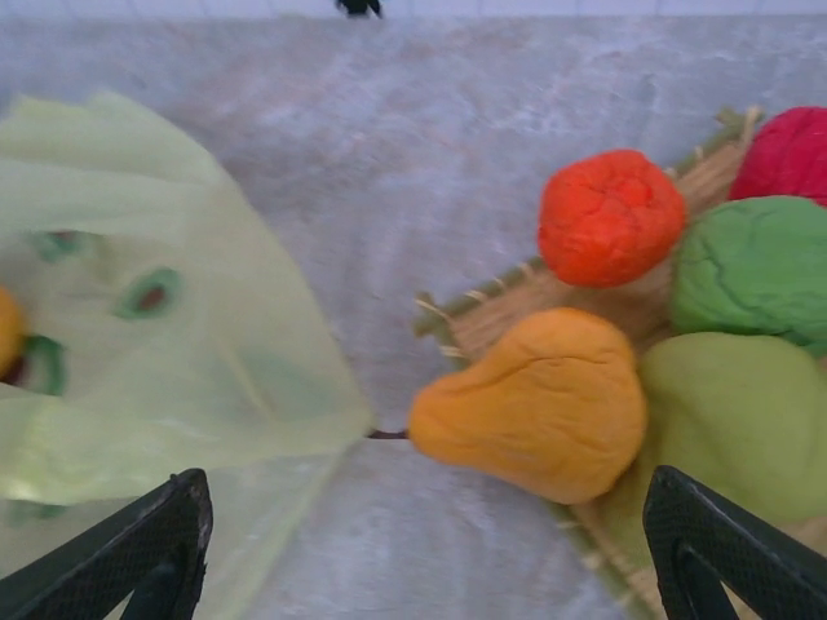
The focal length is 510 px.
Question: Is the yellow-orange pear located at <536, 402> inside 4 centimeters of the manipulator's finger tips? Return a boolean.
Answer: false

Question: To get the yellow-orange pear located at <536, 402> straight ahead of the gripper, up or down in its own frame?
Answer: down

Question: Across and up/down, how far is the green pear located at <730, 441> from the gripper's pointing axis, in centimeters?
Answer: right 9.2 centimeters / down 3.0 centimeters

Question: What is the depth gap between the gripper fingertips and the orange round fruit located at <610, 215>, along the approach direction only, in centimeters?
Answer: about 13.6 centimeters

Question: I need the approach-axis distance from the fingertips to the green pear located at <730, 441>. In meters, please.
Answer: about 0.051 meters

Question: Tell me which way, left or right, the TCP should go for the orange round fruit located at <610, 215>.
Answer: right

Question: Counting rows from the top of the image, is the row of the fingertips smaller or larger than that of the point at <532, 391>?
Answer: larger

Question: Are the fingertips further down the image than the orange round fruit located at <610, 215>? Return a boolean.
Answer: true

